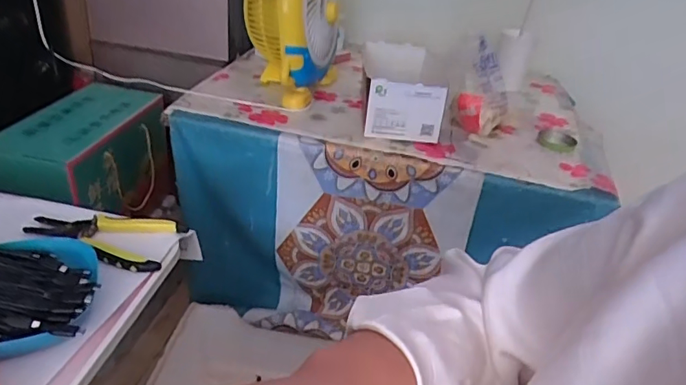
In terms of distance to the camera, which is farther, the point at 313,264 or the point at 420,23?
the point at 420,23

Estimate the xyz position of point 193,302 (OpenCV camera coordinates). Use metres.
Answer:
(-0.285, 0.211, 0.993)

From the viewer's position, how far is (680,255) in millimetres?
225

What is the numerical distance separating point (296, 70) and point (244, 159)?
0.174 metres

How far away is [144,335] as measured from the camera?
38.64 inches

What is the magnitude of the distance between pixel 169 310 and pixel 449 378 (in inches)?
32.91

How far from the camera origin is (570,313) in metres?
0.270

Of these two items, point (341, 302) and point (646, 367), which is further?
point (341, 302)

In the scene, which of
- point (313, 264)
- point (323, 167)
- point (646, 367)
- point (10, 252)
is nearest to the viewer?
point (646, 367)

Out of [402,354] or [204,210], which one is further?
[204,210]

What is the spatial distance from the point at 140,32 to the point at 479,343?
0.853 metres

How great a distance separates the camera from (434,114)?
0.820 meters

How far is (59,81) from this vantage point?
3.344 feet

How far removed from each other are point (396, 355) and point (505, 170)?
1.878 ft

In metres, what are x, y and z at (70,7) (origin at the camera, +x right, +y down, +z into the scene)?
(-0.581, -0.395, 1.107)

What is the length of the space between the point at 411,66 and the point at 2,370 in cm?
82.1

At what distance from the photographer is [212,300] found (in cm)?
98.8

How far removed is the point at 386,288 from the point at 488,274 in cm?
56.4

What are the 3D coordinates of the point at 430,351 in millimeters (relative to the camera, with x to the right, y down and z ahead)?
(49, 90, 294)

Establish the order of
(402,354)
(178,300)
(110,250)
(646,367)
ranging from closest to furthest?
(646,367)
(402,354)
(110,250)
(178,300)

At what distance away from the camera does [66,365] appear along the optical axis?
0.409 m

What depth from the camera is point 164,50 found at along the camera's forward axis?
972 mm

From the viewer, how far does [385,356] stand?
0.282 meters
